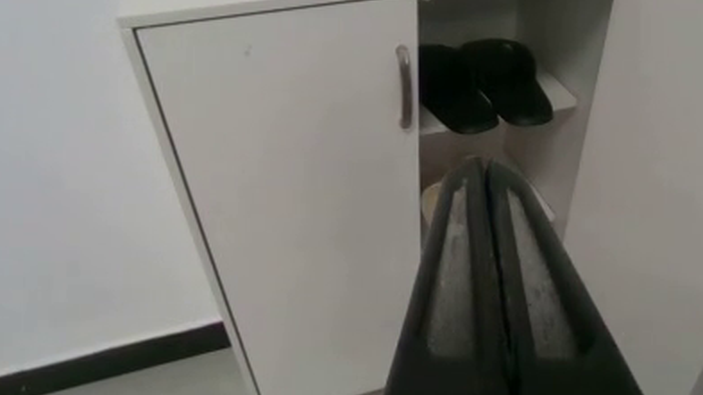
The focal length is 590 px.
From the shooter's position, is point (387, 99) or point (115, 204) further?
point (115, 204)

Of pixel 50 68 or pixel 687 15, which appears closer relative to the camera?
pixel 687 15

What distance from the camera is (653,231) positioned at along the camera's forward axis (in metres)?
0.691

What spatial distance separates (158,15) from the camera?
0.483 m

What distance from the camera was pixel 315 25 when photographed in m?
0.522

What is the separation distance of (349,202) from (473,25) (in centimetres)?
39.1

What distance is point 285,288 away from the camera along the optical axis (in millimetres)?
716

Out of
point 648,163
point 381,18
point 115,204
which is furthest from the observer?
point 115,204

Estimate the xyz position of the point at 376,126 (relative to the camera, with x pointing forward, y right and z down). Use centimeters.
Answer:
(60.3, 2.7, -7.3)

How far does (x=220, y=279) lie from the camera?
67.4 cm

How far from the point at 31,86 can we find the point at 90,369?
0.560 meters

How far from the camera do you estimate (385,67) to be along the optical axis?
565 millimetres

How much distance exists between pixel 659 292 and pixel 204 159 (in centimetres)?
58.5

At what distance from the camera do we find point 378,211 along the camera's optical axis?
68.1cm

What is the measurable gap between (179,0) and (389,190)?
28.7 centimetres

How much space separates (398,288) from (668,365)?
402 mm

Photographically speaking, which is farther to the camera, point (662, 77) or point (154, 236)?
point (154, 236)

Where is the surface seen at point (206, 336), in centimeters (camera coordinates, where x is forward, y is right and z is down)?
(114.5, -26.6, 26.1)

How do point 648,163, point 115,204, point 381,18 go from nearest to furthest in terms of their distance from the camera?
1. point 381,18
2. point 648,163
3. point 115,204

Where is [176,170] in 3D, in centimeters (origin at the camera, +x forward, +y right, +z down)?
(57.0, -15.8, -2.5)

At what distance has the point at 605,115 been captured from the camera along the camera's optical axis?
67.1 cm

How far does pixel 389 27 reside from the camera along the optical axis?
539 mm

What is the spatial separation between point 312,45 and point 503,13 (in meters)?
0.457
